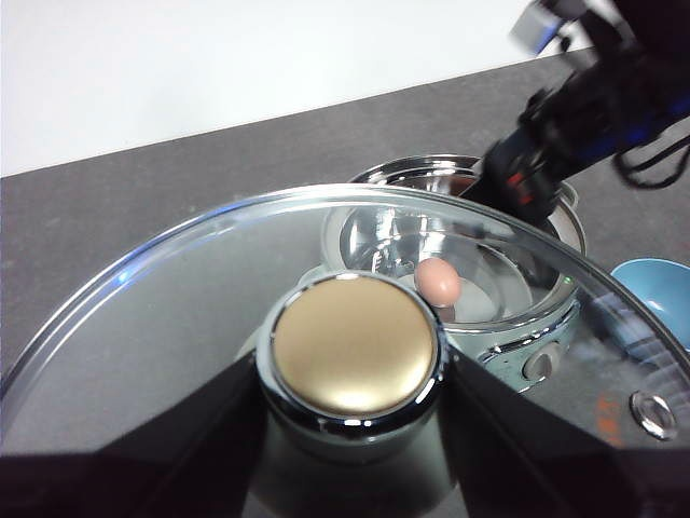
Find the real distance, not the image one, between the spot at pixel <35, 146> and the spot at pixel <431, 406>.
About 86.2 cm

What is the depth value of the spot at pixel <431, 406>?
About 9.6 cm

Say how far the spot at pixel <425, 336> is from the spot at pixel <55, 167>.
About 87.2 cm

closest to cam between the spot at pixel <576, 78> and the spot at pixel <290, 142>?
The spot at pixel <576, 78>

Estimate the distance from the camera to the spot at pixel <35, 146>.
About 76.2 cm

I'm wondering how far the spot at pixel <290, 142> is from the spot at pixel <375, 65>.
About 22.1 cm

